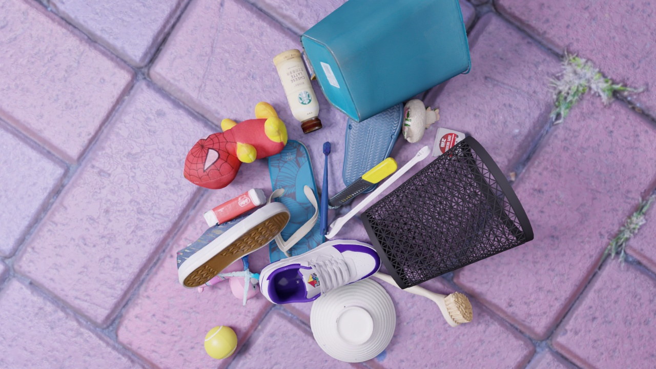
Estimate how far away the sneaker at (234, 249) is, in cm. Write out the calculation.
Edge pixels: (179, 281), (287, 210)
Physical span parallel to the image plane ≈ 24.1 cm
Span in the image = √((287 - 179)² + (281 - 210)²) = 129 px
Focal length ≈ 470 px
Depth = focal length · physical span / span in the image = 470 · 24.1 / 129 = 87.8 cm
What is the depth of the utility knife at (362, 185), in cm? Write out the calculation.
Edge pixels: (328, 208), (395, 161)
Physical span parallel to the image plane ≈ 16.1 cm
Span in the image = √((395 - 328)² + (208 - 161)²) = 82 px
Depth = focal length · physical span / span in the image = 470 · 16.1 / 82 = 92.3 cm
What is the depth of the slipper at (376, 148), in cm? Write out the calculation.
Edge pixels: (401, 103), (345, 184)
Physical span parallel to the image plane ≈ 19.6 cm
Span in the image = √((401 - 345)² + (184 - 103)²) = 98 px
Depth = focal length · physical span / span in the image = 470 · 19.6 / 98 = 94.0 cm
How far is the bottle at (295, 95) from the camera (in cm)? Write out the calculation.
Edge pixels: (284, 51), (313, 131)
Physical span parallel to the image plane ≈ 16.9 cm
Span in the image = √((313 - 284)² + (131 - 51)²) = 85 px
Depth = focal length · physical span / span in the image = 470 · 16.9 / 85 = 93.4 cm
